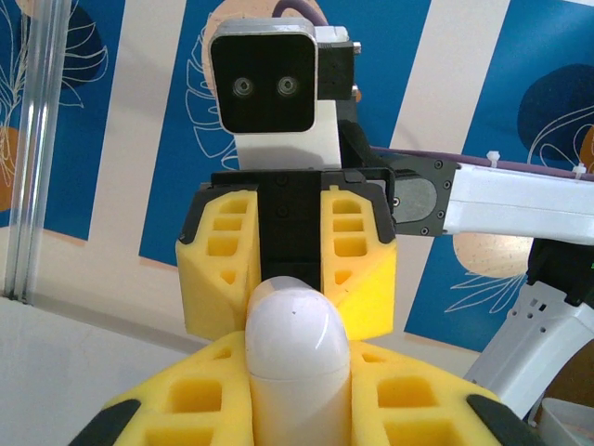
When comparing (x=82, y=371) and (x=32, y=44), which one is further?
(x=32, y=44)

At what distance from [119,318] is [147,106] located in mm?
433

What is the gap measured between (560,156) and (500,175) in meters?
0.468

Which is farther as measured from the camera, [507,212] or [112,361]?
[112,361]

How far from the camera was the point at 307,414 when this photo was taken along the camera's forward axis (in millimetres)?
63

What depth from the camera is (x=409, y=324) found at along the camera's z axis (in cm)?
69.8

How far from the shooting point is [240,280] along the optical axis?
106mm

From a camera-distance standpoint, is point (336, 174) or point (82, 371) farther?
point (82, 371)

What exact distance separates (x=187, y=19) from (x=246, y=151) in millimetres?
605

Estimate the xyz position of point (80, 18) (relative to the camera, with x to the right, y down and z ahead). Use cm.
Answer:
(-40.3, -37.8, 66.9)

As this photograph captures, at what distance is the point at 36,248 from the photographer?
747mm

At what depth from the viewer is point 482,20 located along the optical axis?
0.612 m

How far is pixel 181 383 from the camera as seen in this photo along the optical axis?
0.067 m

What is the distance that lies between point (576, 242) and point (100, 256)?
0.776 meters

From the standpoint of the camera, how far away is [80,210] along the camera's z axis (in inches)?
28.71

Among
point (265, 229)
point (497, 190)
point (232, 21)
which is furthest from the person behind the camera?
point (497, 190)

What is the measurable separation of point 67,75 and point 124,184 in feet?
0.753

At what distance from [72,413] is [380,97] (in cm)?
67.0

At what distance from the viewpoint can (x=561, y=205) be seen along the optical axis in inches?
12.06

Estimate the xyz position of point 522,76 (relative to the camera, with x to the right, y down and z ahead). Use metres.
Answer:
(0.387, -0.250, 0.620)

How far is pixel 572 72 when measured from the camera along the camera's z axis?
2.013 feet

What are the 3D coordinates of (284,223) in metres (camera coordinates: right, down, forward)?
(-0.006, 0.000, 0.172)

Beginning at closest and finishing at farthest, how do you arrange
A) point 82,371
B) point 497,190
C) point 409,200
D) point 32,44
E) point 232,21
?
point 232,21 → point 409,200 → point 497,190 → point 82,371 → point 32,44
